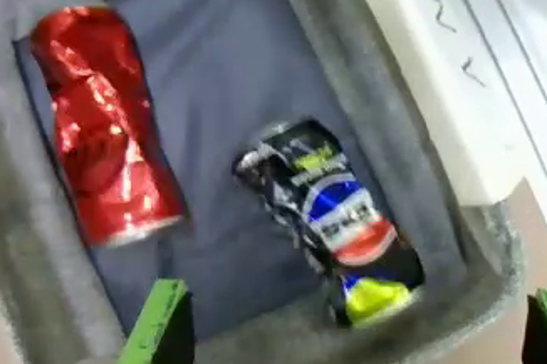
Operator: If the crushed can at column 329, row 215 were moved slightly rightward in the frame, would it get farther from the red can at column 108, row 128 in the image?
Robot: yes
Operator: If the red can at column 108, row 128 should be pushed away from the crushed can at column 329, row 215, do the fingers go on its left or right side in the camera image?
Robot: right
